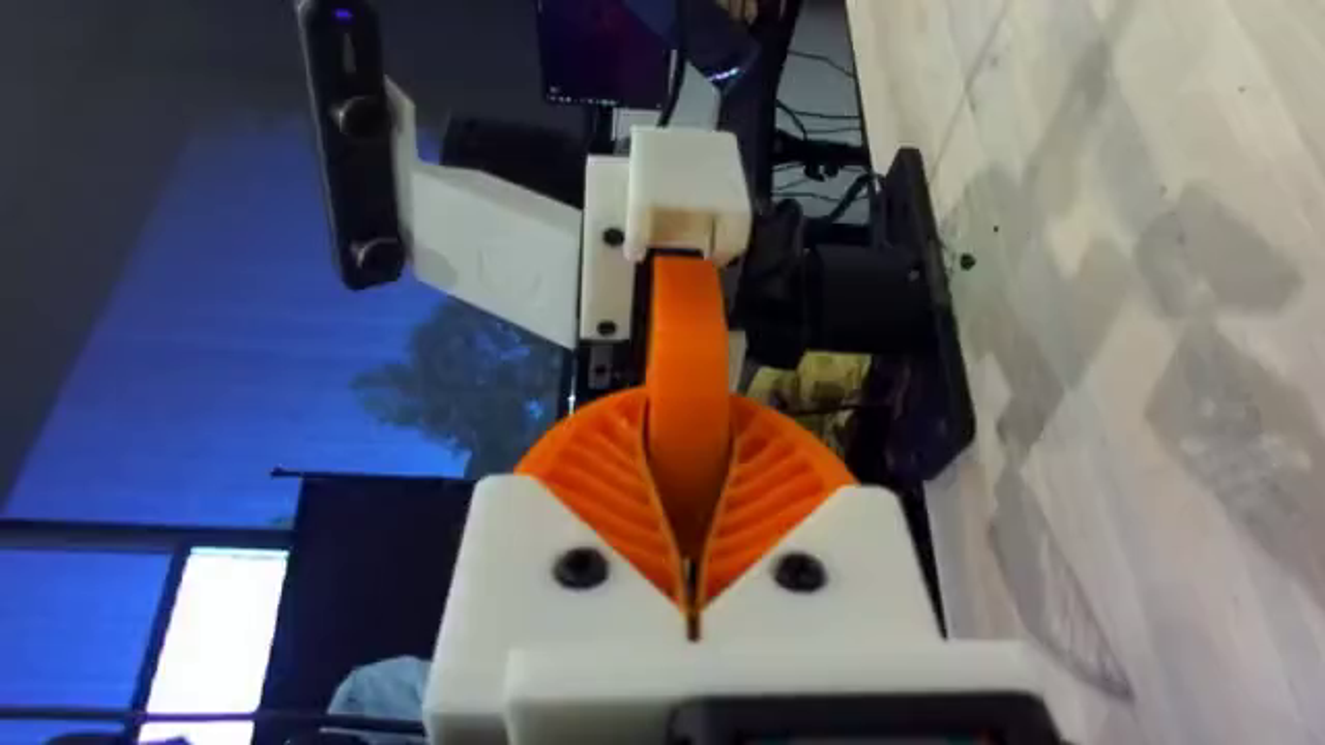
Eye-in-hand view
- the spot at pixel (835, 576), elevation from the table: 15.1 cm
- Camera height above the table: 18.3 cm
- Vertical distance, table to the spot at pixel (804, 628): 15.7 cm
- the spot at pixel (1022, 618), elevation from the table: 0.0 cm
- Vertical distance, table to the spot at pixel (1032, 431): 0.0 cm
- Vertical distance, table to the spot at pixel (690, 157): 16.2 cm
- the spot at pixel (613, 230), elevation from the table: 18.5 cm
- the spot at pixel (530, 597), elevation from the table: 19.2 cm
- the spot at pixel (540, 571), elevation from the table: 19.1 cm
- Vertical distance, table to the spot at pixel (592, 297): 19.1 cm
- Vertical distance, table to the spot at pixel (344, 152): 29.6 cm
